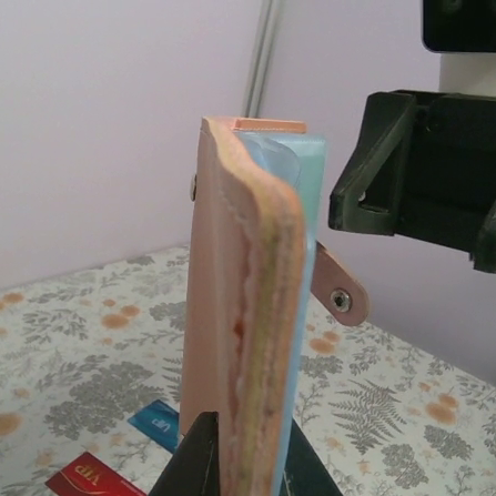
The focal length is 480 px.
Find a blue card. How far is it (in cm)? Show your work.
Location: (154, 421)
Edge pixels: (150, 437), (171, 408)
Span in the image = √((171 - 150)² + (437 - 408)²) = 36 px
True span ≈ 4.3 cm
Depth = focal length × true span / span in the image = 480 × 4.3 / 36 = 57.3 cm
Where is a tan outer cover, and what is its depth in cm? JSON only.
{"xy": [250, 404], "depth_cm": 5.6}
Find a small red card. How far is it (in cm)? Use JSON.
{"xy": [87, 483], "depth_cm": 46.1}
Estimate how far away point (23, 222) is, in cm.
72.1
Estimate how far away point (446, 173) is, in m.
0.218
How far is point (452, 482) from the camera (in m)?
0.554
